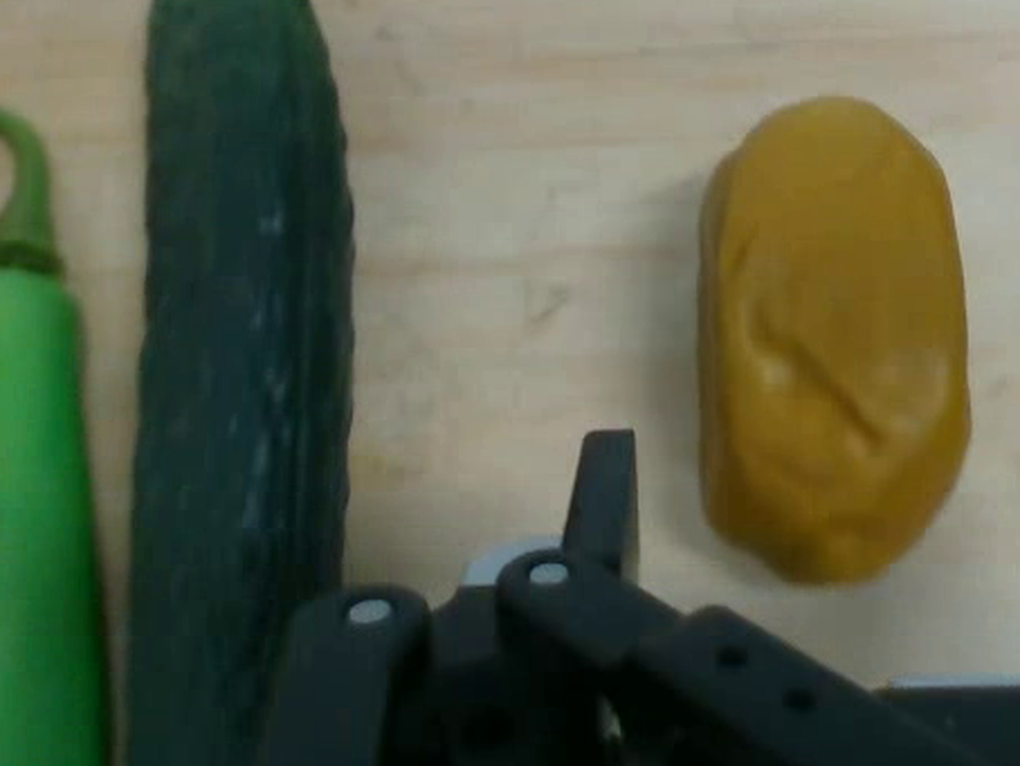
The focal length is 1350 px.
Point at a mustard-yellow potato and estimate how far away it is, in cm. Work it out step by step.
Pixel: (839, 338)
Endpoints: (834, 97), (834, 582)
Size in the image = 582 - 97 = 485 px
Actual size ≈ 9.0 cm
Depth = focal length * actual size / size in the image = 1350 * 9.0 / 485 = 25.1 cm
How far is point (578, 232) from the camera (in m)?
0.302
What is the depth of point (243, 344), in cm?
25.3
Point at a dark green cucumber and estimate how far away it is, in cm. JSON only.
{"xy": [241, 358], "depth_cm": 25.3}
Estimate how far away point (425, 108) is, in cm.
31.2
